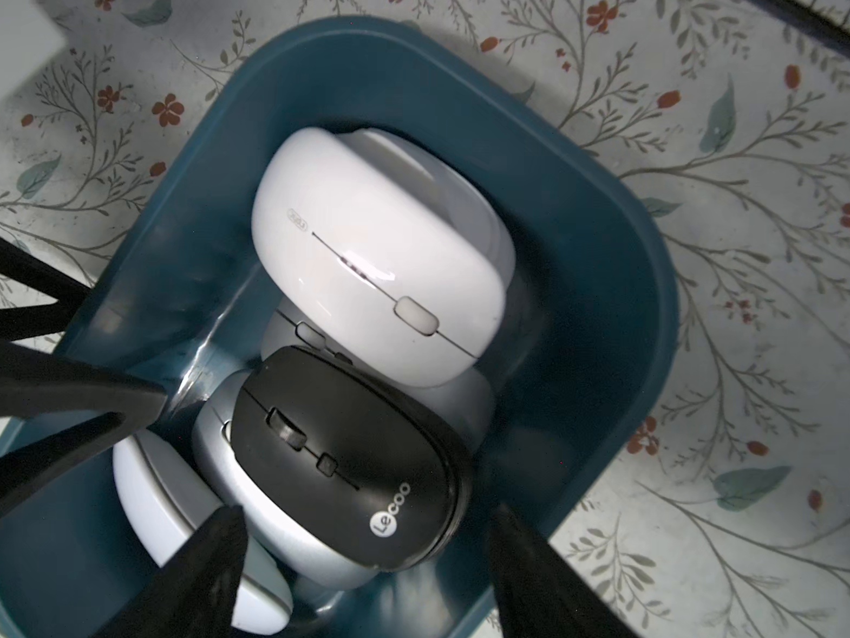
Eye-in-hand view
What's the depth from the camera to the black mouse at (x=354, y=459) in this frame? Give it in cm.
About 13.3 centimetres
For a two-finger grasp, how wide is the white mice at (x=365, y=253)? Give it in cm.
About 10.0 centimetres
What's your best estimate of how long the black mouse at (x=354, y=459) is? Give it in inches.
About 3.7 inches
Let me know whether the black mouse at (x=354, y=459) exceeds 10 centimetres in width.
No
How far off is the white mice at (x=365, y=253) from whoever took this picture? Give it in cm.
About 12.6 centimetres
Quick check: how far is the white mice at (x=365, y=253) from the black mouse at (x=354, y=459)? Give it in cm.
About 6.9 centimetres
